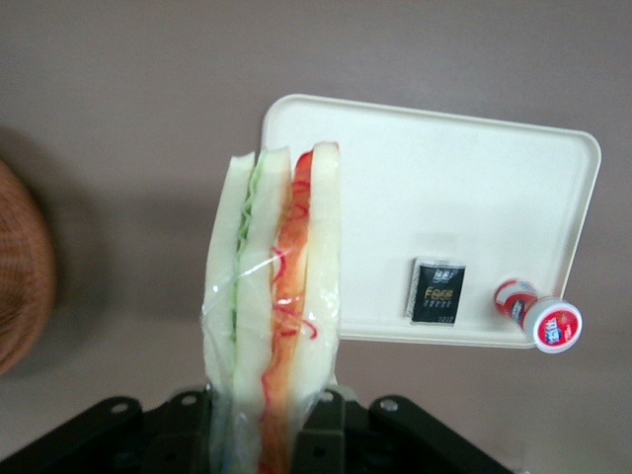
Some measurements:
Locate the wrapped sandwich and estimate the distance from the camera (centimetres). [272, 316], 11.1 cm
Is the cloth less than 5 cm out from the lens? The camera can't see the cloth from here.
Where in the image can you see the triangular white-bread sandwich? [277, 297]
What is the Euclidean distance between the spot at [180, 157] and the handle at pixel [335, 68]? This image doesn't seem to have a handle in it.
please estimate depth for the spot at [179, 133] About 39.5 cm
